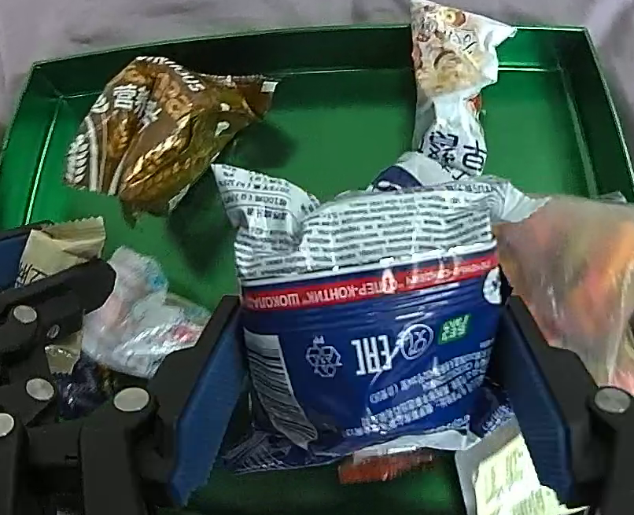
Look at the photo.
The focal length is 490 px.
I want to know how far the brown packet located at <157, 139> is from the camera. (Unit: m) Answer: 0.177 metres
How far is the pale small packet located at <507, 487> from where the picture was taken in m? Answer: 0.132 metres
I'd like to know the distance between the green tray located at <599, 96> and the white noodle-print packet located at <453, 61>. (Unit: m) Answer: 0.074 metres
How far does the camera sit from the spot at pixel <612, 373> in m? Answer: 0.125 metres
